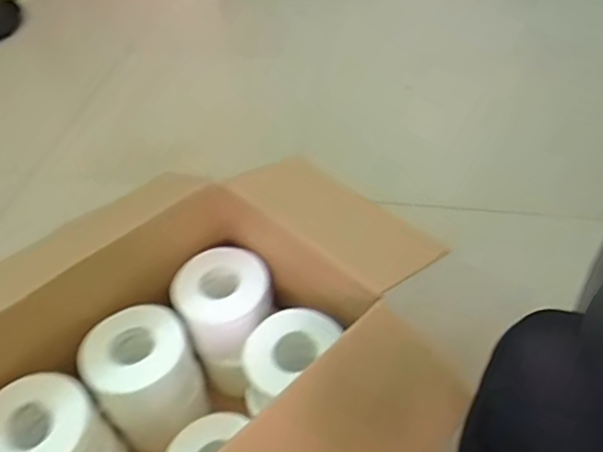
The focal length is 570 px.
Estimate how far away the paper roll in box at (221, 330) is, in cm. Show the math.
Opposite edges: (225, 247), (225, 394)
True size ≈ 21.6 cm
Apparent size = 394 - 247 = 147 px
Depth = focal length * true size / apparent size = 570 * 21.6 / 147 = 83.8 cm
